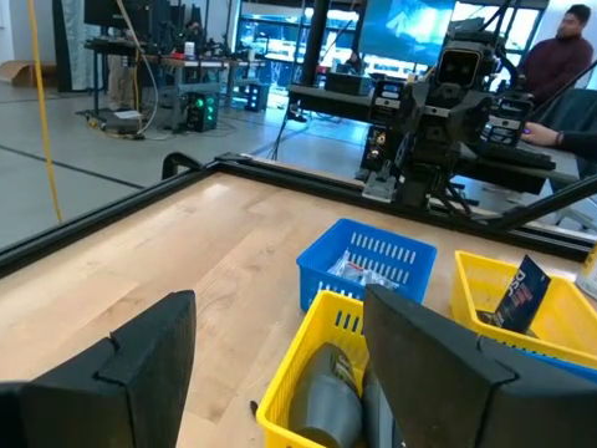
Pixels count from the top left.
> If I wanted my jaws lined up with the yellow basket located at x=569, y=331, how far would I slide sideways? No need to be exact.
0.30 meters right to line up with the yellow basket located at x=569, y=331.
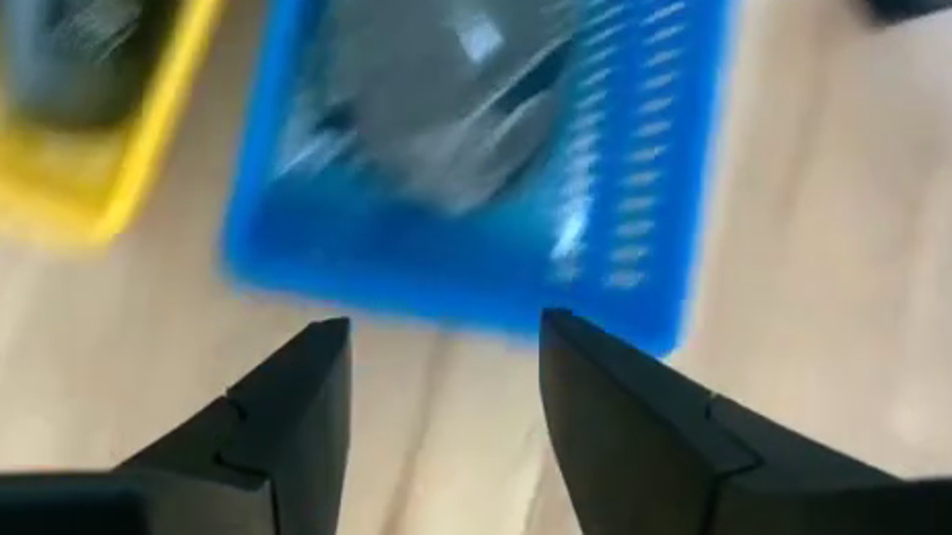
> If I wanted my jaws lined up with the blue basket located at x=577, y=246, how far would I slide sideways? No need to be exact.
0.05 meters right to line up with the blue basket located at x=577, y=246.
